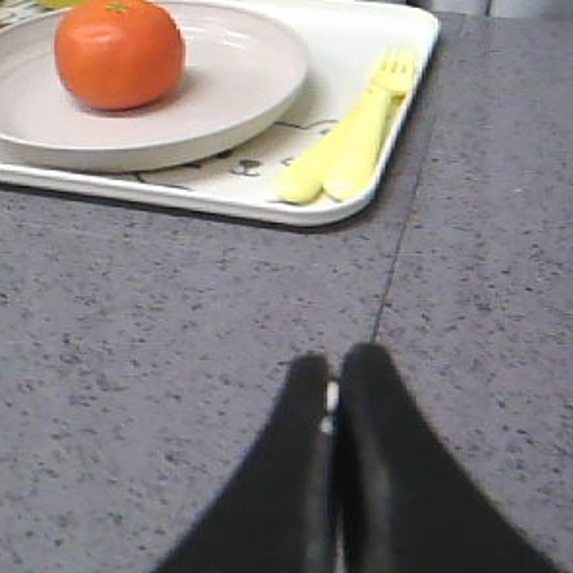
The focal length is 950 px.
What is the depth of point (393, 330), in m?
0.386
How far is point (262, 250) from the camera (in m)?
0.433
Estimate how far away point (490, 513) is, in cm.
7.8
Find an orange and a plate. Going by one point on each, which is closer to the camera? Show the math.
Orange: at (117, 43), depth ≈ 50.8 cm
Plate: at (246, 62), depth ≈ 60.4 cm
Compare the depths: 50.8 < 60.4
Closer to the camera: orange
